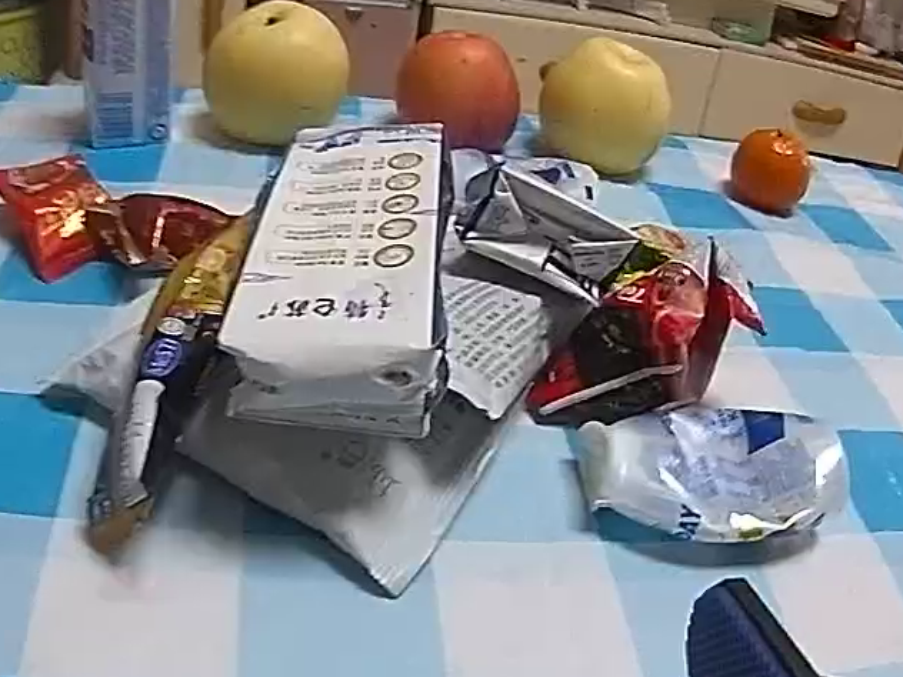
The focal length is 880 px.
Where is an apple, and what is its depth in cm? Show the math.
Pixel: (459, 90)
Edge pixels: (398, 78), (520, 101)
Span in the image = √((520 − 398)² + (101 − 78)²) = 124 px
True span ≈ 7.0 cm
Depth = focal length × true span / span in the image = 880 × 7.0 / 124 = 49.7 cm
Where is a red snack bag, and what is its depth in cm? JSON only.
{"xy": [645, 334], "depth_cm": 28.3}
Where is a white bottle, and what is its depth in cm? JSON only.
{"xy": [129, 26], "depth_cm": 42.7}
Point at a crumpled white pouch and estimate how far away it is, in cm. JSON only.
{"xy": [720, 473], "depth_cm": 26.7}
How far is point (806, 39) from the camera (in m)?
1.50
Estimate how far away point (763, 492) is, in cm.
26.2
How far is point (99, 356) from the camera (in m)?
0.28
